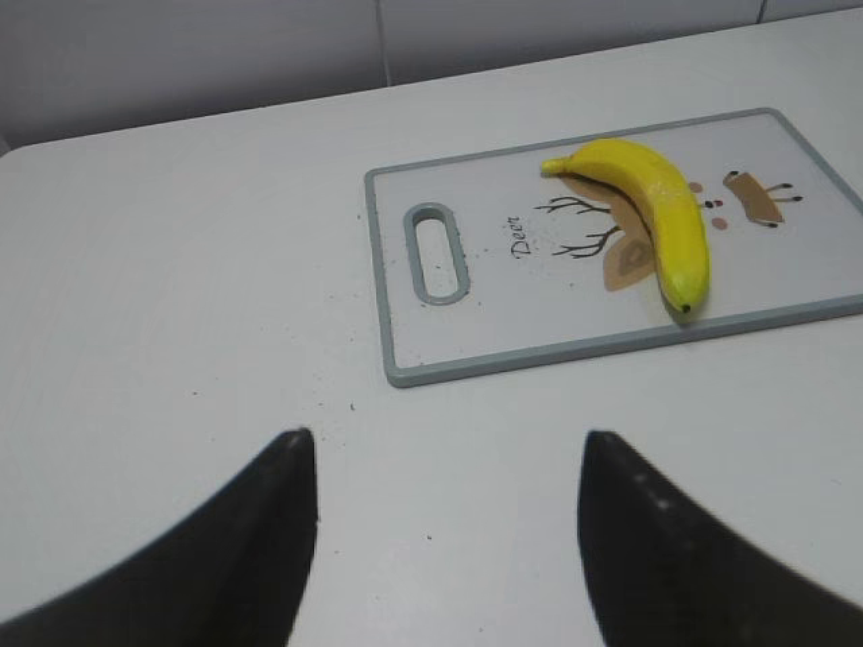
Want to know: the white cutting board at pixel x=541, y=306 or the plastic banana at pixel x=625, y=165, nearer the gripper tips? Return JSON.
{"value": "white cutting board"}

